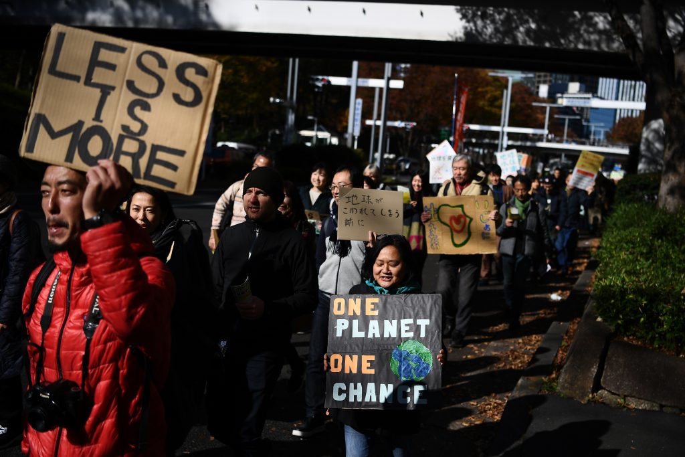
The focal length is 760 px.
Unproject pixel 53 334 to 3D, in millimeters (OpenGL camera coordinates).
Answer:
(-1016, -372, -2693)

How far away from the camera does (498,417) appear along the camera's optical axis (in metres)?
6.17

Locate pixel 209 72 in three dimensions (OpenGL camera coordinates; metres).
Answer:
(-0.51, 0.60, -2.94)

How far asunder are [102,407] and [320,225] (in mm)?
5193

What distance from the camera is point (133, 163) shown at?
2930 millimetres

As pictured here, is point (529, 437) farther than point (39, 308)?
Yes

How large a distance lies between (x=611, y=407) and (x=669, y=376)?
50cm

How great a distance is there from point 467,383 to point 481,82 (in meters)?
60.3

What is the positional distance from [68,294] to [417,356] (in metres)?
1.89

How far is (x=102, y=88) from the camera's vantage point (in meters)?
2.96

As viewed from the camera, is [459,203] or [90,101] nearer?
[90,101]

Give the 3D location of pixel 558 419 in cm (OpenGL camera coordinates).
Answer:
(160, -142, -569)

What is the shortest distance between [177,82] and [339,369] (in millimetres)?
1775

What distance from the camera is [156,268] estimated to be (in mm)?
2758

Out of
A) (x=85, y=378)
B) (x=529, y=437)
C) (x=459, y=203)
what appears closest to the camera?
(x=85, y=378)

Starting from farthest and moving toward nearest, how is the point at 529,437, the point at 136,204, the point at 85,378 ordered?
the point at 529,437 > the point at 136,204 > the point at 85,378

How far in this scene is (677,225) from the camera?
29.9 feet

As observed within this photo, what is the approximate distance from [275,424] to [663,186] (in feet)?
26.8

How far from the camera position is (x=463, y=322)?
8469mm

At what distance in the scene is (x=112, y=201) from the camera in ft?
8.19

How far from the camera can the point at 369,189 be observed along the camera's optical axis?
5770 mm

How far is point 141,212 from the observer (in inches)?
153
